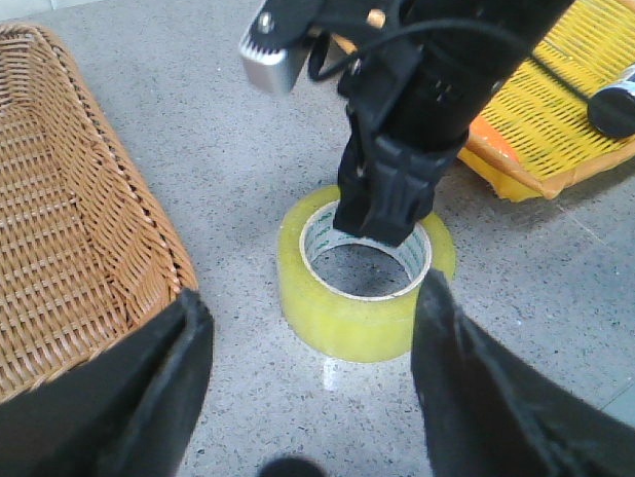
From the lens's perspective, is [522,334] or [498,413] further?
[522,334]

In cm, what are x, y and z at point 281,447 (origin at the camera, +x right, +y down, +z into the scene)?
(-2.0, 11.4, 28.2)

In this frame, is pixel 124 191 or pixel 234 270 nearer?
pixel 124 191

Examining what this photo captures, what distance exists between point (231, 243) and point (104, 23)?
35.4cm

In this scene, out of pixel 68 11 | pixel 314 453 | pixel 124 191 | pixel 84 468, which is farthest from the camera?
pixel 68 11

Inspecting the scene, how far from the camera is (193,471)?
272 mm

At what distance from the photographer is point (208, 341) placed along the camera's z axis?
0.346 ft

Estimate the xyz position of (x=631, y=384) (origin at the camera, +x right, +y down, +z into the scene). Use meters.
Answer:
(0.191, 0.089, 0.310)

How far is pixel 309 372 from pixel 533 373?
0.239 metres

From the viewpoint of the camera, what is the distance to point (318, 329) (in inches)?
11.78

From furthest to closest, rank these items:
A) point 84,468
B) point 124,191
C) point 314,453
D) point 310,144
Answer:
point 310,144 → point 124,191 → point 314,453 → point 84,468

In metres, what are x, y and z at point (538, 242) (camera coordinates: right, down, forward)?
(0.166, 0.003, 0.379)

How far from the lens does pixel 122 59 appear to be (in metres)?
0.515

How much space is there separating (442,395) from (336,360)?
0.223 meters

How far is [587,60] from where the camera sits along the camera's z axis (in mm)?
520

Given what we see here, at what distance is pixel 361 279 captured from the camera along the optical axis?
1.164ft

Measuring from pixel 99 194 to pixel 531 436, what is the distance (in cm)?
32.3

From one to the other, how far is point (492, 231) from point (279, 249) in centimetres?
17.4

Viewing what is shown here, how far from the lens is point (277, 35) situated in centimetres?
21.8

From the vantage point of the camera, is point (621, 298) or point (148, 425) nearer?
point (148, 425)

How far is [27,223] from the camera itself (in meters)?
0.356

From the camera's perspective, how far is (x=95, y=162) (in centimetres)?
34.1

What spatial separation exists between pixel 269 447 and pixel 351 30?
0.218 meters
